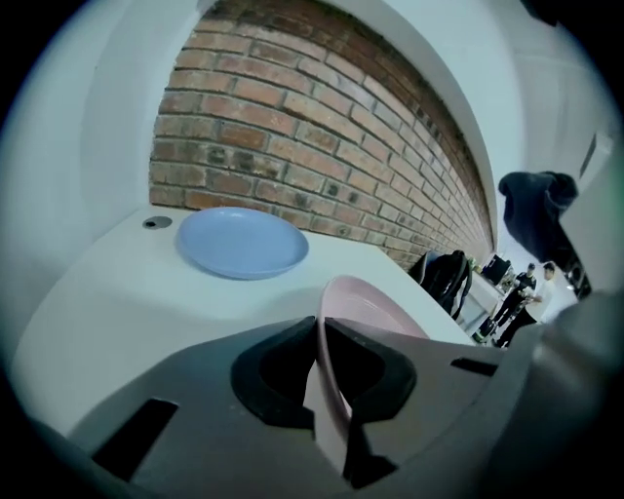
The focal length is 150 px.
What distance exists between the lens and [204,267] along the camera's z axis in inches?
7.68

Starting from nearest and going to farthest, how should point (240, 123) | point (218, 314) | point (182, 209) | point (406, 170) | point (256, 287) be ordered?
point (218, 314), point (256, 287), point (240, 123), point (182, 209), point (406, 170)

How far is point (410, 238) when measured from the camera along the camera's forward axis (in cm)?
68.8

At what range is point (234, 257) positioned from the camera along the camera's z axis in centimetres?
24.4

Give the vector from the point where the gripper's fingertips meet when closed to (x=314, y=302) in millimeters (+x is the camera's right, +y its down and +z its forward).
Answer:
(-9, 32, 112)

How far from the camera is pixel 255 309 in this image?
0.174 m

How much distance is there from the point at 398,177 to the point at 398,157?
2.98 inches

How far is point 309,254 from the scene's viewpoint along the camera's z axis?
0.345m

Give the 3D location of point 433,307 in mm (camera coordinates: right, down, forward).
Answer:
(328, 166, 328)

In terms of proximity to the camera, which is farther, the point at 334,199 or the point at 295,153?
the point at 334,199

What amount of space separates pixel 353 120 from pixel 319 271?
1.378 ft

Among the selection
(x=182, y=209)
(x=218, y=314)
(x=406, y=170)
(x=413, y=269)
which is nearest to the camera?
(x=218, y=314)

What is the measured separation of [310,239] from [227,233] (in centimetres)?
22.2

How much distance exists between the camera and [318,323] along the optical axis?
9.9 cm

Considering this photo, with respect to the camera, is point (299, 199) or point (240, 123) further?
point (299, 199)

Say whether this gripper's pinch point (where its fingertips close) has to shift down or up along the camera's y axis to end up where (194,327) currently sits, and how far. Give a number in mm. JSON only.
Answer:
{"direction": "down", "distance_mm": 33}

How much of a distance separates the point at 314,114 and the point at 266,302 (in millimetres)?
432

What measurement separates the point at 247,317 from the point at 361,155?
48.7 cm

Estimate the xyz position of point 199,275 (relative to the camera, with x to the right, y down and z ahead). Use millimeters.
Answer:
(-167, 40, 179)

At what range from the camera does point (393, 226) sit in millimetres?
598

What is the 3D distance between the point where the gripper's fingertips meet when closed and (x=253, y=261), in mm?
191

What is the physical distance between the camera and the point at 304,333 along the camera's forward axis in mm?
84

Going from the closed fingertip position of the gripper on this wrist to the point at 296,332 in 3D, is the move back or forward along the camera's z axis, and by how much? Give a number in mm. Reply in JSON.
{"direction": "back", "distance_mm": 32}

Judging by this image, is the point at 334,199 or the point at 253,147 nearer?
the point at 253,147

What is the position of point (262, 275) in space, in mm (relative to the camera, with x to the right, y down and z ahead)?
(-76, 40, 205)

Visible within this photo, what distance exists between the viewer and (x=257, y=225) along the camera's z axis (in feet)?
1.158

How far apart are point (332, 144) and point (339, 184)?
0.117 meters
